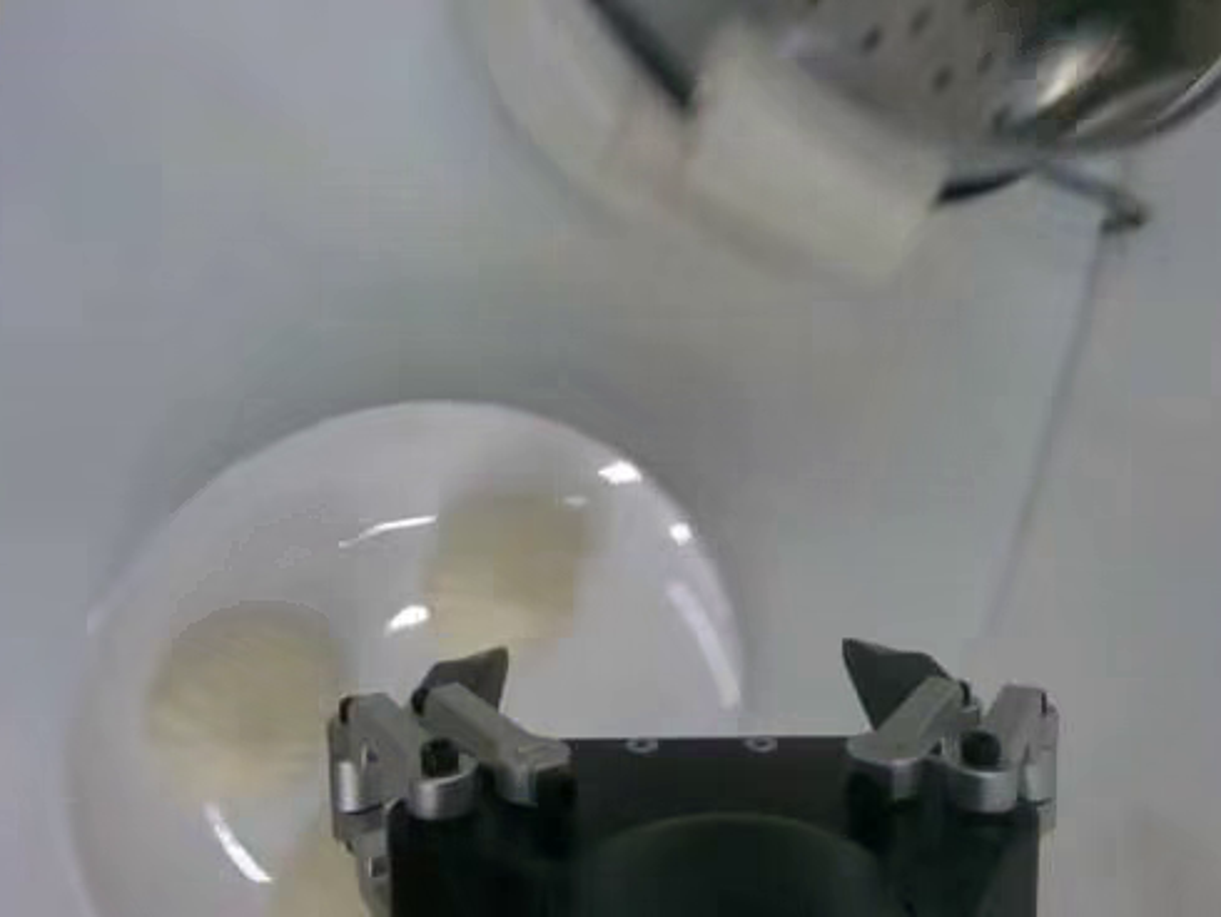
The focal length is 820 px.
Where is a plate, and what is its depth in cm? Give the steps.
Location: (325, 549)
Edges: (67, 763), (683, 513)
Size in the image = sqrt((683 - 67)**2 + (763 - 513)**2) = 665 px
Real size ~ 28.8 cm
Depth = focal length * real size / size in the image = 820 * 28.8 / 665 = 35.5 cm
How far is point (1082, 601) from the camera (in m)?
0.490
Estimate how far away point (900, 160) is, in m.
0.248
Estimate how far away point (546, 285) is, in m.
0.411
